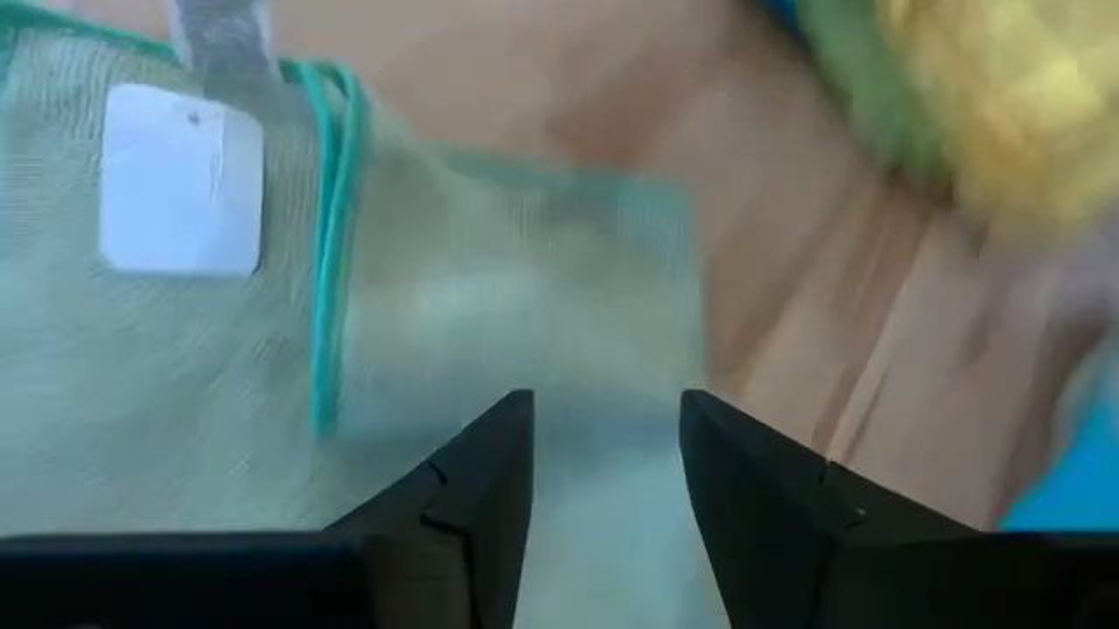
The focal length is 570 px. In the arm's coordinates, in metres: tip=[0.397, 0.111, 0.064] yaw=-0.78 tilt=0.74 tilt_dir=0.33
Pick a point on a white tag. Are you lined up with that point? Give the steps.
White tag: pixel (180, 142)
Spot straight below the gripper: (506, 447)
Gap right in the picture ≈ -0.101 m
Gap up in the picture ≈ 0.083 m
Picture right, in the arm's axes = (cos(yaw), sin(yaw)) = (cos(-0.78), sin(-0.78)) = (0.711, -0.703)
Picture up, in the arm's axes = (-sin(yaw), cos(yaw)) = (0.703, 0.711)
Move = gap right * picture right + gap up * picture up = -0.101 * (0.711, -0.703) + 0.083 * (0.703, 0.711) = (-0.013, 0.130) m
New position = tip + move = (0.397, 0.111) + (-0.013, 0.130) = (0.384, 0.241) m
Distance to move = sqrt((-0.013)^2 + 0.130^2) = 0.131 m
Lined up (within 0.02 m)? 0.131 >= 0.02, so no
